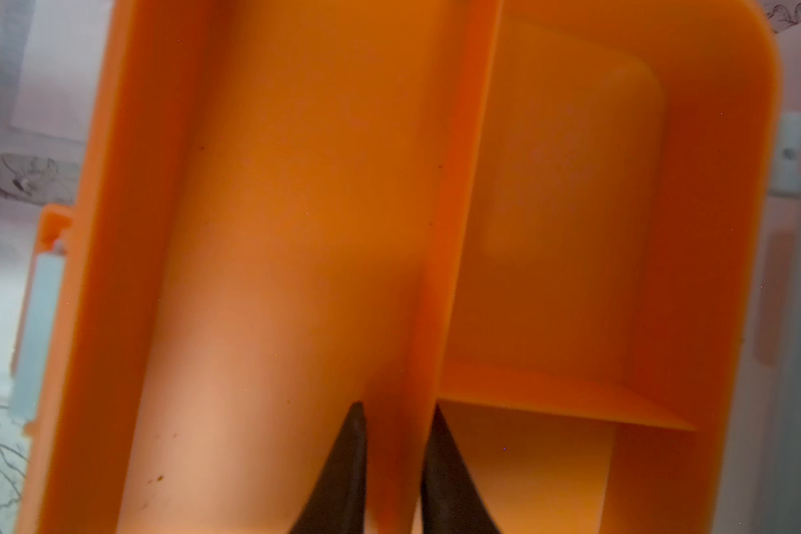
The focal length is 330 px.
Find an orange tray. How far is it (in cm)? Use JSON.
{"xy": [424, 169], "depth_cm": 10.4}
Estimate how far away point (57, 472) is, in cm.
6.7
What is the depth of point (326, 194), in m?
0.101
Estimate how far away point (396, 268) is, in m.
0.104
